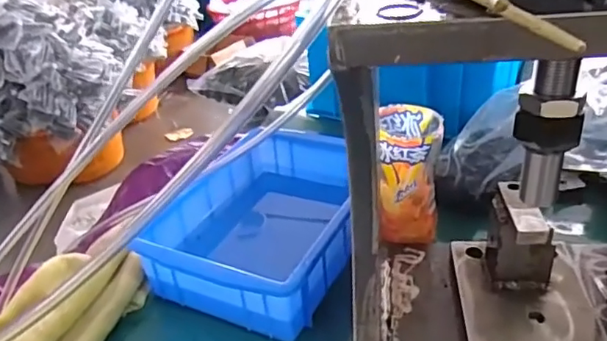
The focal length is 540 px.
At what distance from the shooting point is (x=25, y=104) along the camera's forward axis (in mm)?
1868

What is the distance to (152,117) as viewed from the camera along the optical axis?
268.7cm

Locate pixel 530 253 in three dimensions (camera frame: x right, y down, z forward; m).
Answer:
(0.182, 0.067, 0.430)

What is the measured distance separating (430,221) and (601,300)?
0.161m

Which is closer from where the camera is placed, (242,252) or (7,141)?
(242,252)

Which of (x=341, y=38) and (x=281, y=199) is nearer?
(x=341, y=38)

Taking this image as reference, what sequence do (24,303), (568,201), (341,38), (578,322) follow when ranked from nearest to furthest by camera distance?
(341,38) < (578,322) < (24,303) < (568,201)

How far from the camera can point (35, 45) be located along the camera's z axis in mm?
1823

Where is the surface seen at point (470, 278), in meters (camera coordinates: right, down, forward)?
(0.143, 0.092, 0.458)

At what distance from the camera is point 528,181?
370 millimetres

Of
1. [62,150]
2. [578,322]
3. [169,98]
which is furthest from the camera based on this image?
[169,98]

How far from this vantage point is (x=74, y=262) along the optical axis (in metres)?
0.547

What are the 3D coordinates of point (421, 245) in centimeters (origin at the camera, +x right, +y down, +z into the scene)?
(12.2, 7.7, 55.3)

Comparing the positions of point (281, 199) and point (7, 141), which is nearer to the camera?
point (281, 199)

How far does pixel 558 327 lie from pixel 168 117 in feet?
8.295

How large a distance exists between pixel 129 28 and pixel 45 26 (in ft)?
1.846

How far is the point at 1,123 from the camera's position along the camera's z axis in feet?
6.205

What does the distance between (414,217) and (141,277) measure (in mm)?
270

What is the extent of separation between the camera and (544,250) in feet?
1.408

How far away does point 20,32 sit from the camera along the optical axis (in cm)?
176.1

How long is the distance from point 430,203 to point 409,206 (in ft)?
0.105

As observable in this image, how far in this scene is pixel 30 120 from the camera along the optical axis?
1913 mm

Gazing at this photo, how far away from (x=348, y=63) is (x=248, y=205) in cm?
42.9
